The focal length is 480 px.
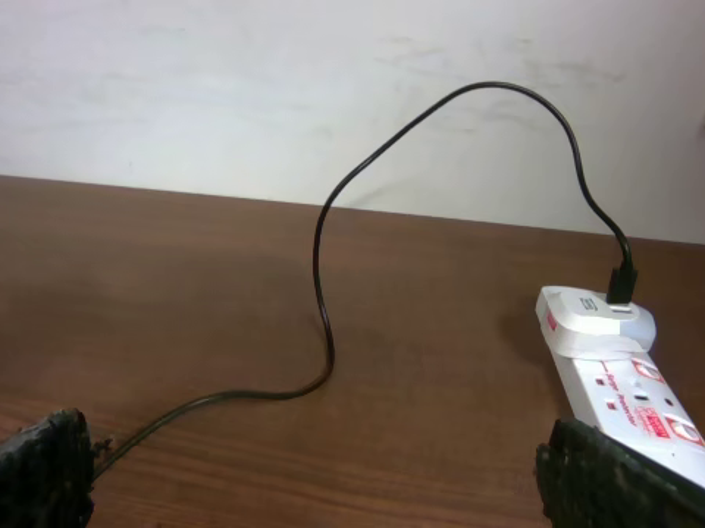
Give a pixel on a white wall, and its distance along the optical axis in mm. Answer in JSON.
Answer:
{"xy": [223, 88], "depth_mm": 569}

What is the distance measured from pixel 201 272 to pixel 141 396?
170 millimetres

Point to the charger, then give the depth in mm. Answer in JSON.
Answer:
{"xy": [329, 341], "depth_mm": 387}

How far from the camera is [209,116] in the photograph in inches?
23.10

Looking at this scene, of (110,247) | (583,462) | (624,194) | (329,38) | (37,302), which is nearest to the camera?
(583,462)

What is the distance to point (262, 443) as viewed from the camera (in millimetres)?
296

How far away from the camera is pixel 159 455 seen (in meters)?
0.281

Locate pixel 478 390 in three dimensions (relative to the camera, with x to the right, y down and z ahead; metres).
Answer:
(0.091, 0.093, 0.355)

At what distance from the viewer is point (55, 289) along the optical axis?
1.376 ft

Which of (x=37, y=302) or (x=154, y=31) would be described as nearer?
(x=37, y=302)

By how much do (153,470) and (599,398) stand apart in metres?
0.285

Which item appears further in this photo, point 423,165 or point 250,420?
point 423,165

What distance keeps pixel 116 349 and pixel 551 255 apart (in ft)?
1.504

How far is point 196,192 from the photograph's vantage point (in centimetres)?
63.9

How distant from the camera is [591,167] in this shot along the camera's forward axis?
0.582m

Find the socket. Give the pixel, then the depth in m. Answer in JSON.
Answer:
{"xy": [620, 383], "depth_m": 0.335}

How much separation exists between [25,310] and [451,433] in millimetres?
361

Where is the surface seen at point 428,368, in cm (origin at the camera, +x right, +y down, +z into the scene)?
(5.8, 8.1, 37.1)

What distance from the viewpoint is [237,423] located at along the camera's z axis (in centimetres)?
30.8

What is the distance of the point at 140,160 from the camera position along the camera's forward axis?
622mm
